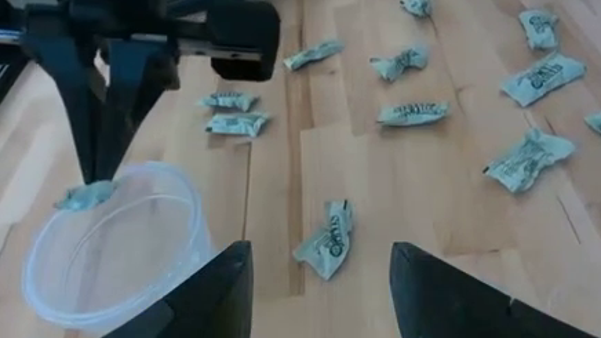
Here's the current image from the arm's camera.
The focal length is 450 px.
- the wooden bench at (416, 209) / the surface at (2, 171) distance (cm): 42.6
- the wooden bench at (416, 209) range from camera (cm): 30.5
- the surface at (273, 266) z-depth (cm): 30.1
- camera-to-surface at (330, 315) distance (cm): 26.7
- distance from the surface at (330, 315) to the surface at (273, 266) (cm): 5.4
